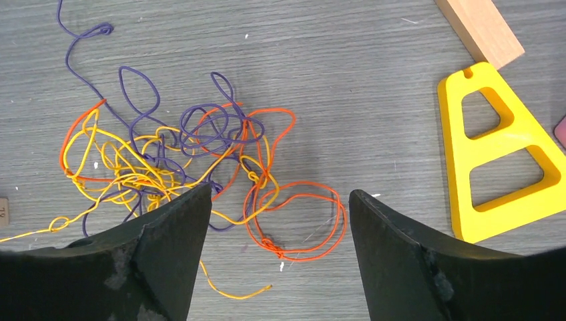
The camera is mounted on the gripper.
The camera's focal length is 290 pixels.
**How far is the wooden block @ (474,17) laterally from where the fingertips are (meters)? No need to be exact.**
Right 0.14 meters

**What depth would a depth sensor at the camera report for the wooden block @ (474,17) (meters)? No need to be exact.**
0.21 meters

